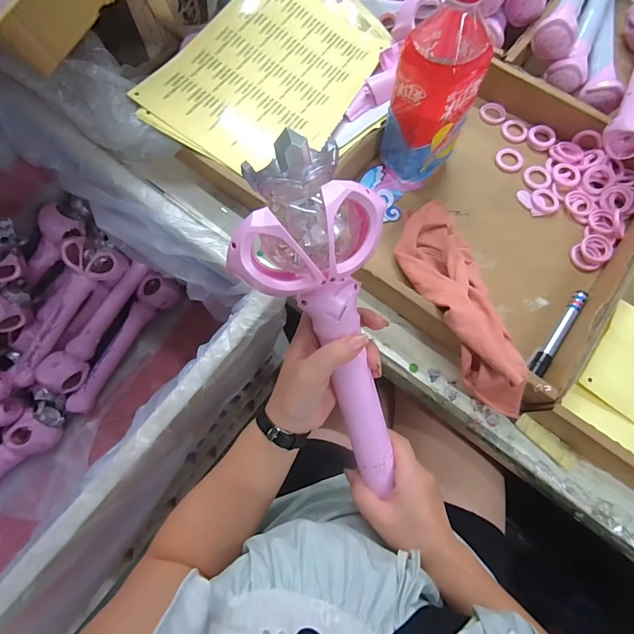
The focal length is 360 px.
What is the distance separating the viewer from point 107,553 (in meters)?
0.439

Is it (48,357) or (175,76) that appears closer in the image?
(175,76)

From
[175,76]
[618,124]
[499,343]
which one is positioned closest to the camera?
[499,343]

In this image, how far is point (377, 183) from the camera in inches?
19.42

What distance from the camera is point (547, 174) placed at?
48.2 cm

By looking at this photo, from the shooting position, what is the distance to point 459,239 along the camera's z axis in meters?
0.456

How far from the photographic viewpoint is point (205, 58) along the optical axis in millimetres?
482

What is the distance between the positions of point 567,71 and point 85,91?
0.627 m

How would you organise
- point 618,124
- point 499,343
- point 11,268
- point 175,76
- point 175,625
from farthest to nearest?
1. point 11,268
2. point 175,76
3. point 618,124
4. point 499,343
5. point 175,625

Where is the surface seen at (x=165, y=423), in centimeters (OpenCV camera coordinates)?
(-16.0, 11.4, 39.5)

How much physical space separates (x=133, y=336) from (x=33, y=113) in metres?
0.446

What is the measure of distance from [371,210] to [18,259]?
739 mm

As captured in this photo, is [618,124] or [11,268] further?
[11,268]

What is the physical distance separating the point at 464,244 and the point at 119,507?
0.514 m

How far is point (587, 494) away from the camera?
1.229ft

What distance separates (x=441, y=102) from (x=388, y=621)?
453 mm

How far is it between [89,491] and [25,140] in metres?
0.512

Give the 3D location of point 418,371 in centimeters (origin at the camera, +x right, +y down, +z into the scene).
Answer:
(12.0, 6.4, 42.0)

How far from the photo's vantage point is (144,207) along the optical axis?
468 mm

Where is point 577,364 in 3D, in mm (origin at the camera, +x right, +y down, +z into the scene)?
(268, 49, 359)

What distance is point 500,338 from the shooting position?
1.165ft

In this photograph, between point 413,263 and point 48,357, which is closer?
point 413,263

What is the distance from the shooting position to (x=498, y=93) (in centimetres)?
51.5
